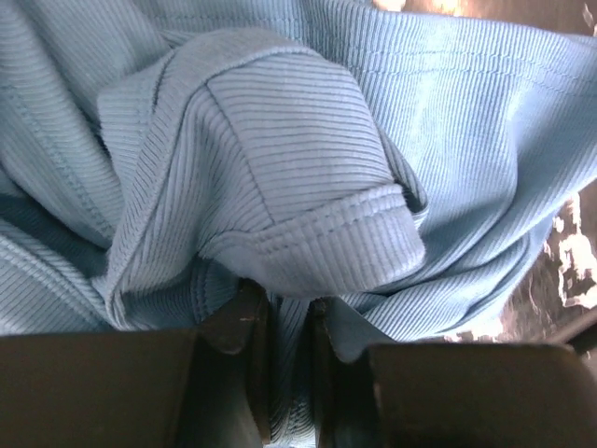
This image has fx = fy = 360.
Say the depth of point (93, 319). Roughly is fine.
12cm
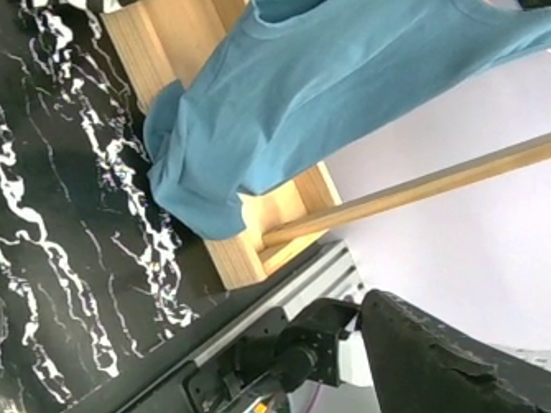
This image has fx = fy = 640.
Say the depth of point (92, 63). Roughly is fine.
69cm
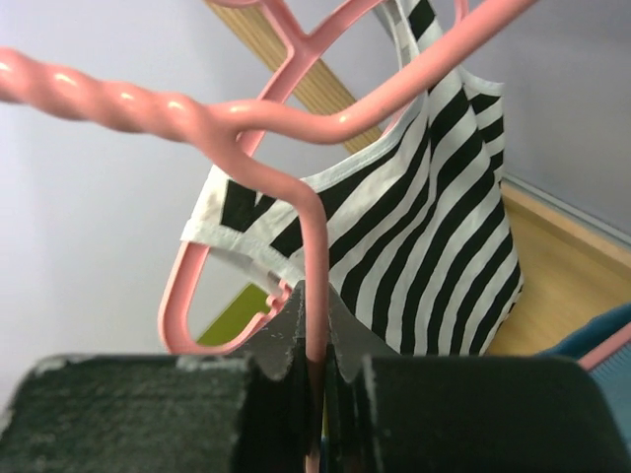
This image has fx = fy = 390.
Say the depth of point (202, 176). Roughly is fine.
60cm
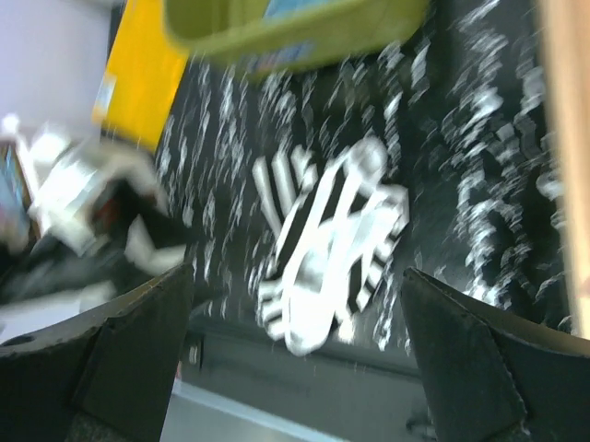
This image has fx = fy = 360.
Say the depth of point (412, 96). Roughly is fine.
53cm
